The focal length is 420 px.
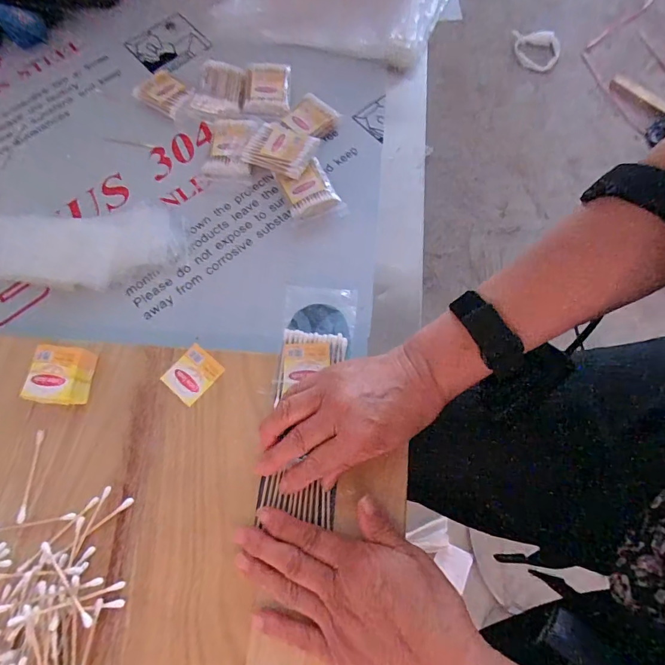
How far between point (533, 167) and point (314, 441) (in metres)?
1.115

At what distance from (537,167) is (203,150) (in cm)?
95.8

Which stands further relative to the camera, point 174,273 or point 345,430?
point 174,273

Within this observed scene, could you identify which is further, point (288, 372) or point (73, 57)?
point (73, 57)

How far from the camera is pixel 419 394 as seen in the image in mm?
297

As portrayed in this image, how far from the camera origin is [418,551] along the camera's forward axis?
0.290 m

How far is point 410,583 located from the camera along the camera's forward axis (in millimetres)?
263

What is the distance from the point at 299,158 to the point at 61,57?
40.4cm

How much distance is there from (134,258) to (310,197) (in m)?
0.203

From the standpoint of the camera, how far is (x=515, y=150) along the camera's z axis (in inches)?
43.54

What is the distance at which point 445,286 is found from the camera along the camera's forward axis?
1008 millimetres

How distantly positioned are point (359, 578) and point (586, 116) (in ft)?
4.679

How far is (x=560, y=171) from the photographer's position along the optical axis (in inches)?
45.32

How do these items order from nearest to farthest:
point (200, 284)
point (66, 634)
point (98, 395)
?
point (66, 634)
point (98, 395)
point (200, 284)

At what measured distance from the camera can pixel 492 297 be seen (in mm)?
289

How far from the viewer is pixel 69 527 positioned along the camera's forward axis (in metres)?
0.322

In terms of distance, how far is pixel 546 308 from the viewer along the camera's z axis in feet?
0.919

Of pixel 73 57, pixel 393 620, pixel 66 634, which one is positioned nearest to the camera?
pixel 393 620

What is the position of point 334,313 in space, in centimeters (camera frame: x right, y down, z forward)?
(0.2, -1.8, 38.1)

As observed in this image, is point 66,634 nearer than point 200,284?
Yes

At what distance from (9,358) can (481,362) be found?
394 millimetres

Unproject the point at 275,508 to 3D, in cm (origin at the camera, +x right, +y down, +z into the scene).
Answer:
(-4.2, 13.1, 31.2)

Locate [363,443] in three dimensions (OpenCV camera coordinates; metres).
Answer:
(0.021, 0.074, 0.283)
